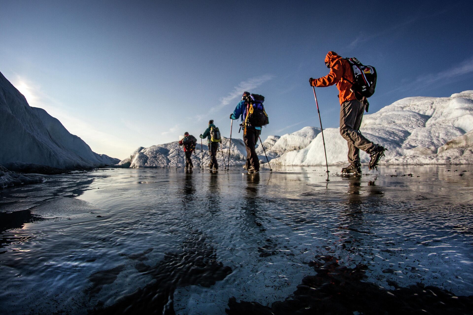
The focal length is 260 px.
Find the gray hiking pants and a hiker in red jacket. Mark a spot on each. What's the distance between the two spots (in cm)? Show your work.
Gray hiking pants: at (353, 128), depth ≈ 381.8 cm
Hiker in red jacket: at (349, 113), depth ≈ 376.5 cm
Difference in the image plane ≈ 23.2 cm
Depth difference = 381.8 − 376.5 = 5.3 cm
Distance = √(difference in the image plane² + depth difference²) = √(23.2² + 5.3²) = 23.8 cm
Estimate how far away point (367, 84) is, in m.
3.615
